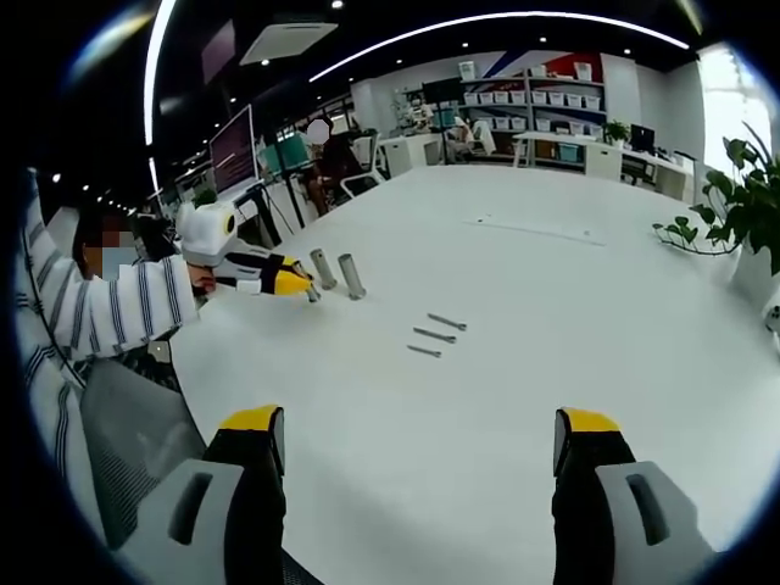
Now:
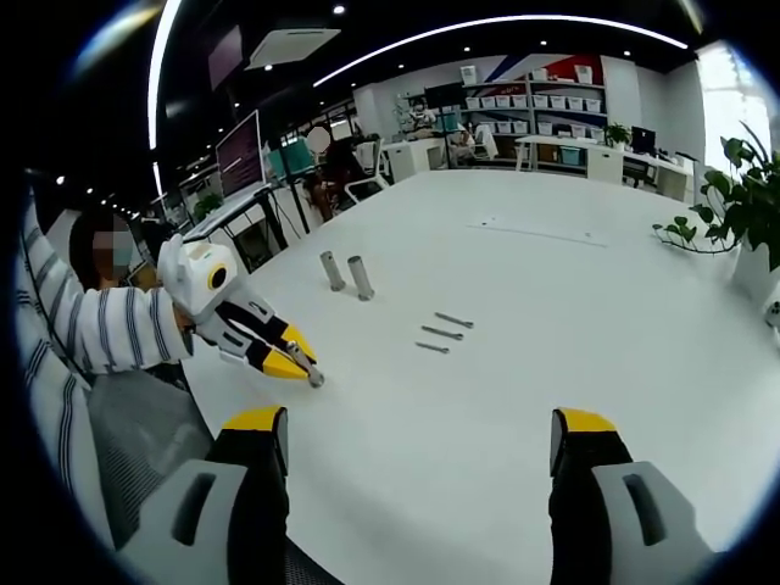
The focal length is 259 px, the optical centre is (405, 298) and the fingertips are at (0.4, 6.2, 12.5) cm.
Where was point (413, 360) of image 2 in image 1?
[406, 363]
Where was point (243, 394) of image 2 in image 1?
[235, 395]
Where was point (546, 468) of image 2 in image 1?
[549, 468]
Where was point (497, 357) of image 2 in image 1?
[492, 361]
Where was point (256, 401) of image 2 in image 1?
[249, 402]
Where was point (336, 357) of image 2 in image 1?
[329, 359]
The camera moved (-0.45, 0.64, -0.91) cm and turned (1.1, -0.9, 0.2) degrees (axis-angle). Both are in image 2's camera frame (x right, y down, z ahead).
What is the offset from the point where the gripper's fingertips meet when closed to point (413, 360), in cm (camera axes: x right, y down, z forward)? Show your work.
In image 1: (406, 363)
Lens distortion: small
Without the rotation = (406, 363) rotated by (-1.1, 0.9, -0.2) degrees = (410, 368)
Shift in y = 368 − 360 = 8 px, too small to triangulate
Estimated depth ≈ 27.2 cm
Right of the camera = (x − centre x) × depth / focal length = (413 − 405) × 27.2 / 259 = 0.8 cm
Down from the camera = (y − centre y) × depth / focal length = (360 − 298) × 27.2 / 259 = 6.5 cm
Offset = (right, down, depth) − fingertips = (0.8, 6.5, 27.2) − (0.4, 6.2, 12.5) = (0.4, 0.3, 14.7) cm
Would closing now pinch that exact spot? no
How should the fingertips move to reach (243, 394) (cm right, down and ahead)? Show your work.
In image 1: (235, 395)
Lens distortion: too large to triangulate
Estimated depth ≈ 27.0 cm
Right of the camera ≈ -21.1 cm
Down from the camera ≈ 12.4 cm
Offset = (right, down, depth) − fingertips = (-21.1, 12.4, 27.0) − (0.4, 6.2, 12.5) = (-21.5, 6.2, 14.5) cm
Would closing now pinch that exact spot? no
